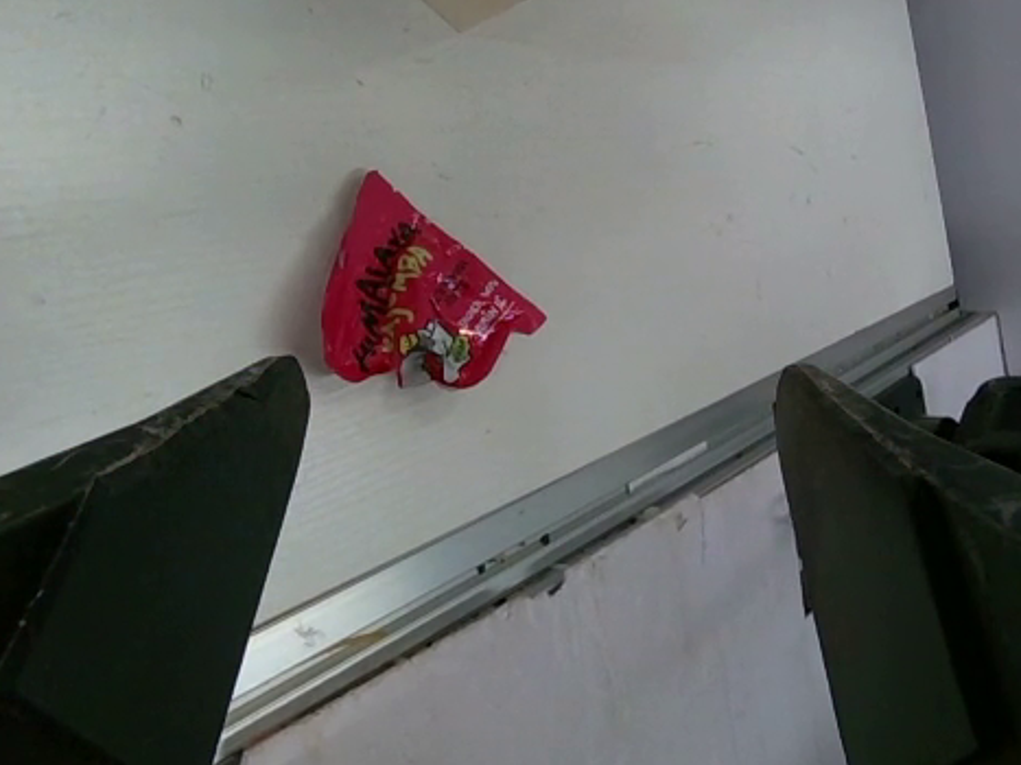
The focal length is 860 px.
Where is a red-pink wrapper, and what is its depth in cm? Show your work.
Location: (423, 309)
Endpoints: (335, 256), (483, 379)
Span in pixels = √((483 - 335)² + (379 - 256)²) = 192 px
True span ≈ 8.0 cm
Depth = focal length · true span / span in pixels = 860 · 8.0 / 192 = 35.8 cm
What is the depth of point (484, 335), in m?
0.365
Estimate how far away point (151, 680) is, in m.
0.097
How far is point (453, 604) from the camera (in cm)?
37.8
